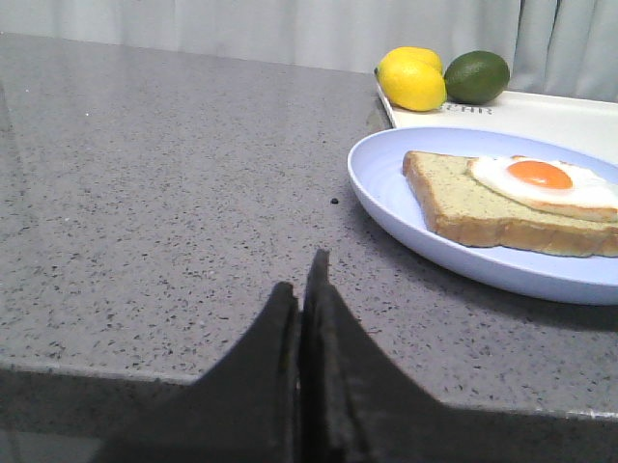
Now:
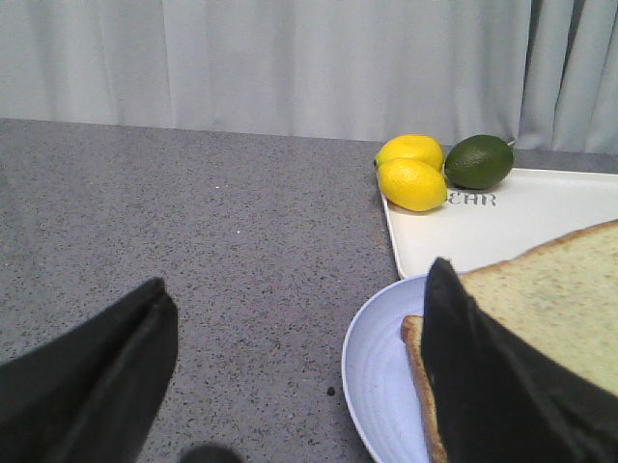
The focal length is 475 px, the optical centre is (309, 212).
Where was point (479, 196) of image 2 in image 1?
[475, 108]
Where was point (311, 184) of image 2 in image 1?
[312, 92]
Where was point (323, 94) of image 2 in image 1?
[325, 21]
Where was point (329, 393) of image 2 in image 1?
[333, 202]
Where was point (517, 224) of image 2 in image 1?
[512, 126]
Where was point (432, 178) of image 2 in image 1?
[433, 73]
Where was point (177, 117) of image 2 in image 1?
[180, 38]
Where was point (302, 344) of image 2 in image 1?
[306, 175]
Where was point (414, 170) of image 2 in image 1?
[415, 64]
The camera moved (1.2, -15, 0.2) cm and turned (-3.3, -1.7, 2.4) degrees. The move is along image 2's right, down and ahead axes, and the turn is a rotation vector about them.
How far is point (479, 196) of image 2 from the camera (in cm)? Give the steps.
In image 1: (475, 108)
Lens distortion: small
With the camera's turn undone = (475, 108) rotated by (3.3, 1.7, -2.4) degrees = (488, 70)
Disparity in y = 70 - 196 = -126 px
Pixels from centre = 70 - 212 = -142 px
Depth = (focal length · move down - pixels from centre · move ahead) / disparity = (475 · (-15) - (-142) · 0.2) / (-126) = (-7125 - (-28.4)) / (-126) = -7096.6 / (-126) = 56.3 cm
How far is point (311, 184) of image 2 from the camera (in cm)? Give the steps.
In image 1: (312, 92)
Lens distortion: small
With the camera's turn undone = (312, 92) rotated by (3.3, 1.7, -2.4) degrees = (321, 62)
Disparity in y = 62 - 184 = -122 px
Pixels from centre = 62 - 212 = -150 px
Depth = (focal length · move down - pixels from centre · move ahead) / disparity = (475 · (-15) - (-150) · 0.2) / (-122) = (-7125 - (-30)) / (-122) = -7095 / (-122) = 58.2 cm
